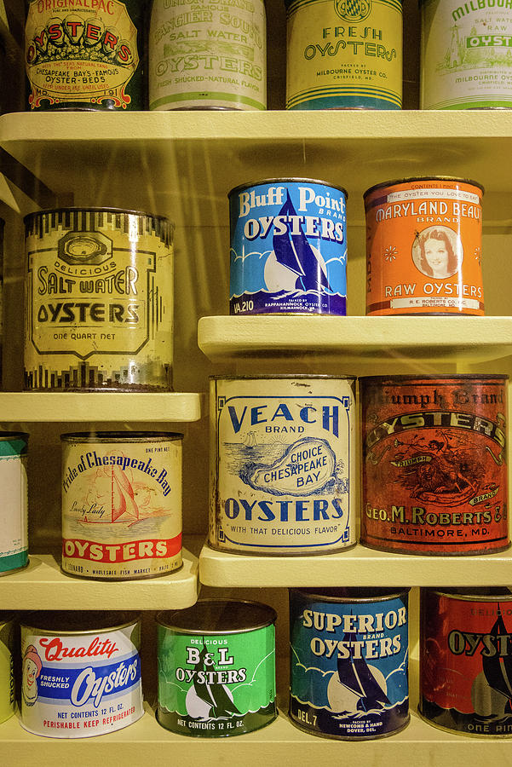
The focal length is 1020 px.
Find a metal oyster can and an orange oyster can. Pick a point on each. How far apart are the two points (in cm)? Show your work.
Metal oyster can: at (98, 300), depth ≈ 69.2 cm
Orange oyster can: at (425, 247), depth ≈ 69.8 cm
Gap in the image plane ≈ 22.6 cm
Depth gap = 69.8 - 69.2 = 0.6 cm
Straight-line distance = sqrt(gap in the image plane^2 + depth gap^2) = sqrt(22.6^2 + 0.6^2) = 22.6 cm
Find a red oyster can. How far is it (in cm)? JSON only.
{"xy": [434, 464], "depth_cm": 69.8}
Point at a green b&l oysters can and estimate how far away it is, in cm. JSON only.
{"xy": [216, 667], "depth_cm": 69.9}
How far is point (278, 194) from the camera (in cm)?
69.6
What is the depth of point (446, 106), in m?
0.729
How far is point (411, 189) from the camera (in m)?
0.698
